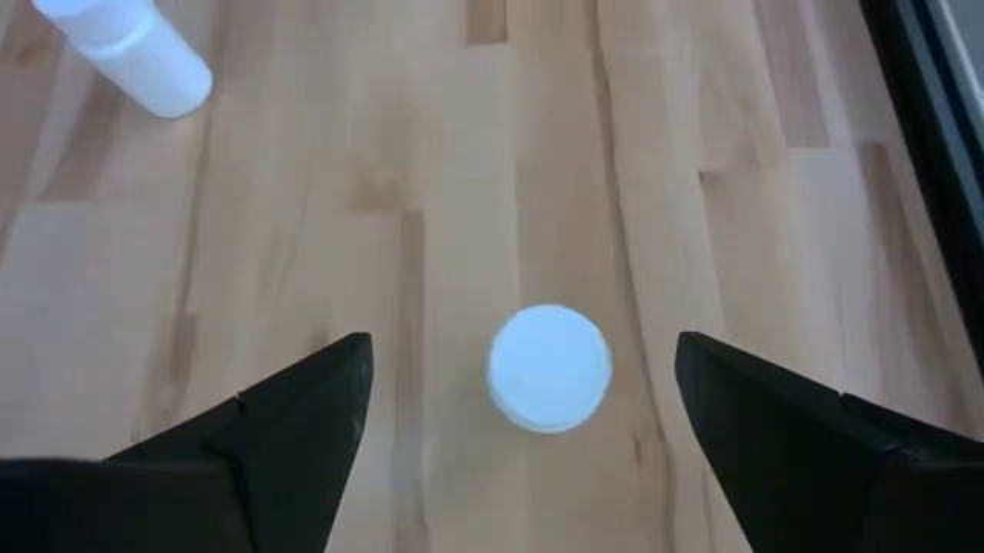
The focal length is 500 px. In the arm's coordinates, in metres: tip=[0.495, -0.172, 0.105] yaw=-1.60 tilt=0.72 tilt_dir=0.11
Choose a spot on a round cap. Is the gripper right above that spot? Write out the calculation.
Round cap: at (548, 354)
Where the gripper would land: (540, 383)
Error right in the picture ≈ 0.003 m
Error up in the picture ≈ 0.008 m
Picture right, in the arm's axes = (cos(yaw), sin(yaw)) = (cos(-1.60), sin(-1.60)) = (-0.029, -1.000)
Picture up, in the arm's axes = (-sin(yaw), cos(yaw)) = (1.000, -0.029)
Move = error right × picture right + error up × picture up = 0.003 × (-0.029, -1.000) + 0.008 × (1.000, -0.029) = (0.008, -0.003) m
New position = tip + move = (0.495, -0.172) + (0.008, -0.003) = (0.503, -0.175) m
Length of the move = √(0.008² + (-0.003)²) = 0.009 m
Lined up (within 0.02 m)? 0.009 < 0.02, so yes
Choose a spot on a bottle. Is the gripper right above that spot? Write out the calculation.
Bottle: at (117, 31)
Where the gripper would land: (540, 383)
Error right in the picture ≈ -0.183 m
Error up in the picture ≈ 0.156 m
Picture right, in the arm's axes = (cos(yaw), sin(yaw)) = (cos(-1.60), sin(-1.60)) = (-0.029, -1.000)
Picture up, in the arm's axes = (-sin(yaw), cos(yaw)) = (1.000, -0.029)
Move = error right × picture right + error up × picture up = -0.183 × (-0.029, -1.000) + 0.156 × (1.000, -0.029) = (0.161, 0.178) m
New position = tip + move = (0.495, -0.172) + (0.161, 0.178) = (0.656, 0.006) m
Length of the move = √(0.161² + 0.178²) = 0.240 m
Lined up (within 0.02 m)? 0.240 ≥ 0.02, so no
